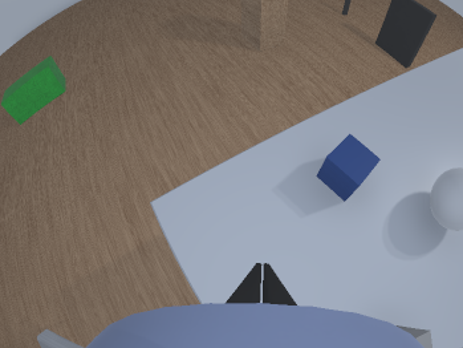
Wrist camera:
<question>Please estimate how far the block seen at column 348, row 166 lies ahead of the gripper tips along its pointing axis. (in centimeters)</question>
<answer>6.9cm</answer>
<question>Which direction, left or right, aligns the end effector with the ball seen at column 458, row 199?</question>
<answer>Right</answer>
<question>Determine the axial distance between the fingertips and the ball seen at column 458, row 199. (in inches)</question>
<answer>1.6in</answer>
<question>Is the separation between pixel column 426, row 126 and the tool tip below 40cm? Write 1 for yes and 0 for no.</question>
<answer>1</answer>
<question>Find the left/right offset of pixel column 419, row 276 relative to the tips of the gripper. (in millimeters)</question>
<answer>158mm right</answer>
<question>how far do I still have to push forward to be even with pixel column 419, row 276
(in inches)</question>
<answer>2.2in</answer>
